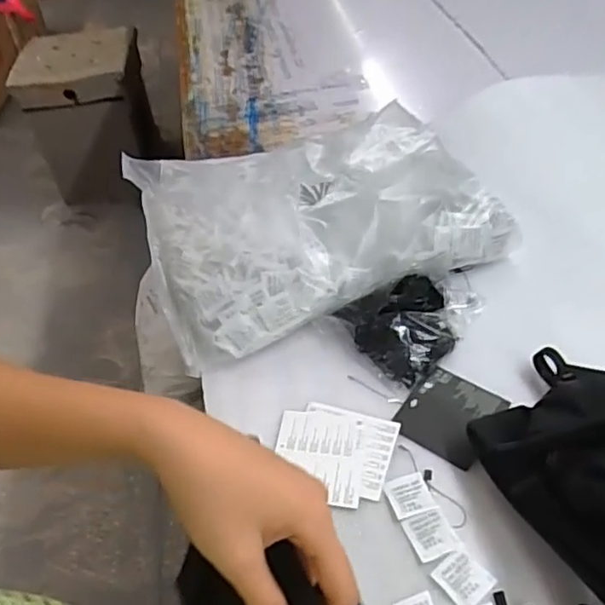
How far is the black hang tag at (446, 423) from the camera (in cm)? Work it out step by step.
Edge pixels: (395, 413), (476, 460)
Physical size ≈ 9.6 cm
Size in the image = sqrt((476 - 395)^2 + (460 - 413)^2) = 94 px
Focal length ≈ 600 px
Depth = focal length * physical size / size in the image = 600 * 9.6 / 94 = 61.3 cm
